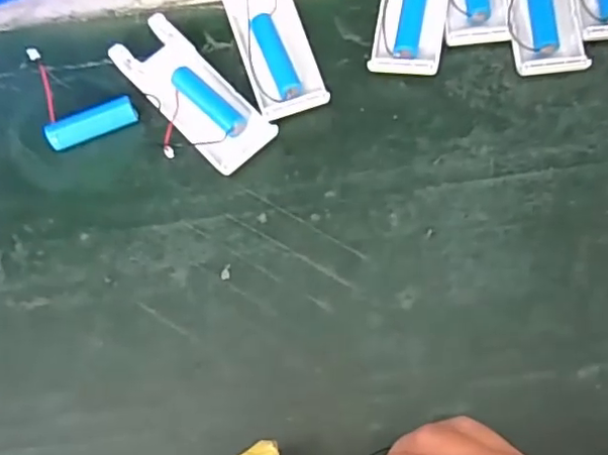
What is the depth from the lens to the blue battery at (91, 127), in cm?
32.6
